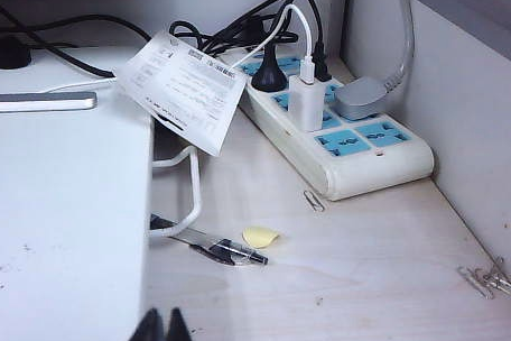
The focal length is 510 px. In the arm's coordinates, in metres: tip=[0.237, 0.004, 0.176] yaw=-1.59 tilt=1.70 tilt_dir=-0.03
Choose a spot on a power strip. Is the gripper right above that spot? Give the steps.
Power strip: at (349, 158)
Spot straight below the gripper: below the image
Gap right in the image ≈ 0.107 m
Gap up in the image ≈ 0.280 m
Image right, in the arm's axes = (cos(yaw), sin(yaw)) = (cos(-1.59), sin(-1.59)) = (-0.019, -1.000)
Image up, in the arm's axes = (-sin(yaw), cos(yaw)) = (1.000, -0.019)
Move = gap right × image right + gap up × image up = 0.107 × (-0.019, -1.000) + 0.280 × (1.000, -0.019) = (0.278, -0.112) m
Target = tip + move = (0.237, 0.004) + (0.278, -0.112) = (0.515, -0.108) m
Length of the move = √(0.278² + (-0.112)²) = 0.300 m
Lined up (within 0.02 m)? 0.300 ≥ 0.02, so no
